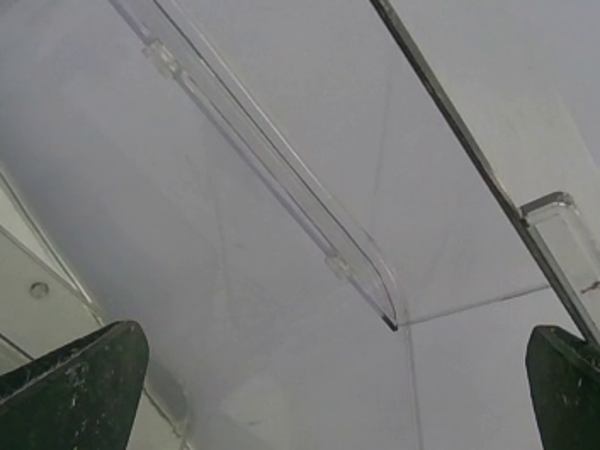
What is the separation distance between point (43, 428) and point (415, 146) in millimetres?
537

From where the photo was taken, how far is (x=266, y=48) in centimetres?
62.2

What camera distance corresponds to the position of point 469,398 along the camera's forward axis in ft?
2.150

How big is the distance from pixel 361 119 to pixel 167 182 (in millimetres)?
200

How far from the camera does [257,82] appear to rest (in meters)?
0.631

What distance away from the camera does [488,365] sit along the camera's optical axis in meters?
0.643

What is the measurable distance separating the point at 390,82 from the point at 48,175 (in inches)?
13.94

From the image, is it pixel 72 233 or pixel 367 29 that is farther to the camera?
pixel 72 233

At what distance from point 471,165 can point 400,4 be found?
15.6 cm

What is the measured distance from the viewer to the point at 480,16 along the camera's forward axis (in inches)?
21.94

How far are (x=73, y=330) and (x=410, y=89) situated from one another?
1.175 ft

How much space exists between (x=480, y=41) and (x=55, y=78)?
0.404 m

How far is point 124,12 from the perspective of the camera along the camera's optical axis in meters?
0.286

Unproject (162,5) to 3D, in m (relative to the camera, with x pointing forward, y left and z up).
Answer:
(0.292, 0.058, 0.093)

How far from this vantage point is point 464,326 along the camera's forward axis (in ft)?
2.100

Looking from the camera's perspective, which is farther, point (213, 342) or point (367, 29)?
point (213, 342)

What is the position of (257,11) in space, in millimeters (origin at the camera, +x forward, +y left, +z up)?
(616, 37, 193)

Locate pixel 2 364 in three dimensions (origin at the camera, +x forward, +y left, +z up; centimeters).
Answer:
(41.3, 17.9, -8.5)

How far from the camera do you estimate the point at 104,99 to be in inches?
26.18

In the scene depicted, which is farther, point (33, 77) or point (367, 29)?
point (33, 77)

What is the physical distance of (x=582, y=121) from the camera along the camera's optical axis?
0.531m
